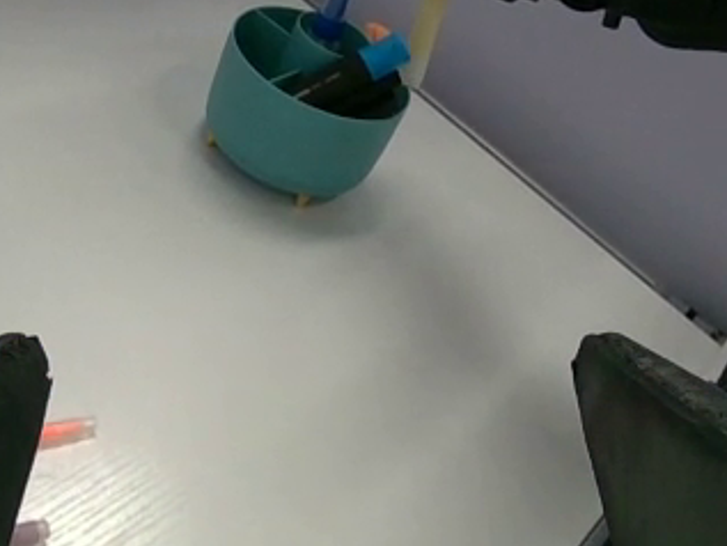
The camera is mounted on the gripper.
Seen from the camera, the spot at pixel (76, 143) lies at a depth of 65 cm.
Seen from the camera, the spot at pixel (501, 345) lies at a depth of 69 cm.
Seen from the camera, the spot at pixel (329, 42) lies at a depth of 68 cm.
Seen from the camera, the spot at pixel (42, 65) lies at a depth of 70 cm.
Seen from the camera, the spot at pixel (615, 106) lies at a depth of 88 cm.
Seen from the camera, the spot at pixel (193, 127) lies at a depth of 72 cm.
